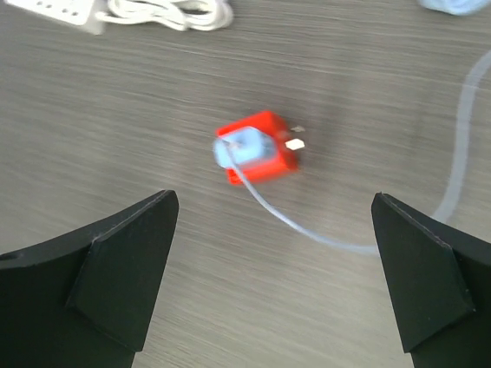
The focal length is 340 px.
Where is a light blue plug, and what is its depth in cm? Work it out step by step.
Position in the image: (252, 147)
Opposite edges: (214, 154), (272, 139)
Span in the image = sqrt((272 - 214)^2 + (154 - 139)^2) = 60 px
Physical span ≈ 5.1 cm
Distance = focal length * physical span / span in the image = 340 * 5.1 / 60 = 28.9 cm
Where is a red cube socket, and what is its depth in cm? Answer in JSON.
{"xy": [284, 163], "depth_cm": 32.1}
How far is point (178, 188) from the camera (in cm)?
41.2
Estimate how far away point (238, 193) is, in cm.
39.0
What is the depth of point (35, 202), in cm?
47.4
